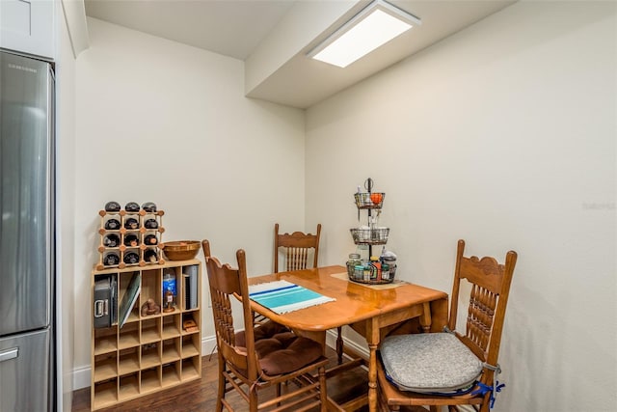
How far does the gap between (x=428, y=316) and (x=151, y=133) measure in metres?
2.42

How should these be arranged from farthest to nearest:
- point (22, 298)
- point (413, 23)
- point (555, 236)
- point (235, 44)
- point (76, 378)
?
point (235, 44), point (76, 378), point (413, 23), point (555, 236), point (22, 298)

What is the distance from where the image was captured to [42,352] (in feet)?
4.17

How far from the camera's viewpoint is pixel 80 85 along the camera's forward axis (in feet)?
7.21

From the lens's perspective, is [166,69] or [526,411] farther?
[166,69]

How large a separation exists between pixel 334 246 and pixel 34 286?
7.04 feet

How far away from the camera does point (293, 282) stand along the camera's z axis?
2.03m

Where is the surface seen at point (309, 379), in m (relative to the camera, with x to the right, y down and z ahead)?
(0.01, 0.97, 1.70)

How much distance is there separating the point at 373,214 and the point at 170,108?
6.23ft

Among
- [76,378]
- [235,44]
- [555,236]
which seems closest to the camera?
[555,236]

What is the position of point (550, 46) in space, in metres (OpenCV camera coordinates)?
(1.18, -0.78, 1.49)

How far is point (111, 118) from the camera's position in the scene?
90.8 inches

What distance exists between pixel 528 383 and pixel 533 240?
722 millimetres

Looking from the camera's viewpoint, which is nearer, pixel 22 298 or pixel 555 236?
pixel 22 298

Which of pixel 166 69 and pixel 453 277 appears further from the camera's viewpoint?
pixel 166 69

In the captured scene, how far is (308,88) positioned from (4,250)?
2.30 m

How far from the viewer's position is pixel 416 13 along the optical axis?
170cm

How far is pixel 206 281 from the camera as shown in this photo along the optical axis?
269 cm

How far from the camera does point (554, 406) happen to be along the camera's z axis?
1.45 m

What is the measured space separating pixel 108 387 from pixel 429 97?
9.84 ft

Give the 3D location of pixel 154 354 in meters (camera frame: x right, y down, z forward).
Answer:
(-1.16, 1.12, 2.29)

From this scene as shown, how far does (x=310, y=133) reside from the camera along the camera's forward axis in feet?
10.6

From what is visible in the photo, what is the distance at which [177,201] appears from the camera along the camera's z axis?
8.43 ft
